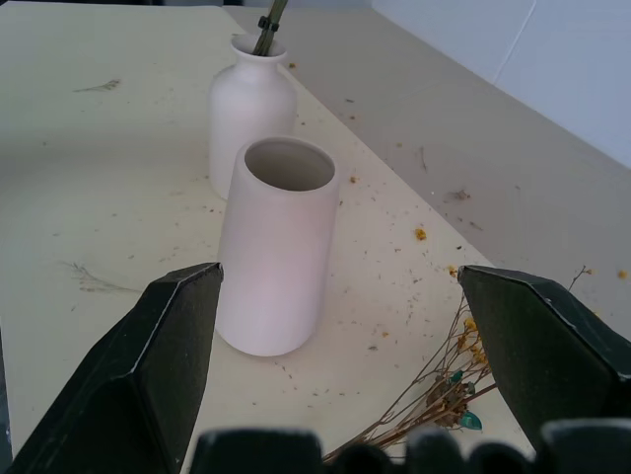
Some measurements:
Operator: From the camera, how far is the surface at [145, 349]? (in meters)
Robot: 0.062 m
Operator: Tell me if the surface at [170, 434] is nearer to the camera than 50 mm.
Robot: no
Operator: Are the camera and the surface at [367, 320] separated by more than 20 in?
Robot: no
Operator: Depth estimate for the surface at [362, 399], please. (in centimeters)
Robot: 27.4 cm
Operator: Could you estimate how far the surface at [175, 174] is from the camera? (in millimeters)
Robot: 397 mm
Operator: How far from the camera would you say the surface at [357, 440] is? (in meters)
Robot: 0.251 m
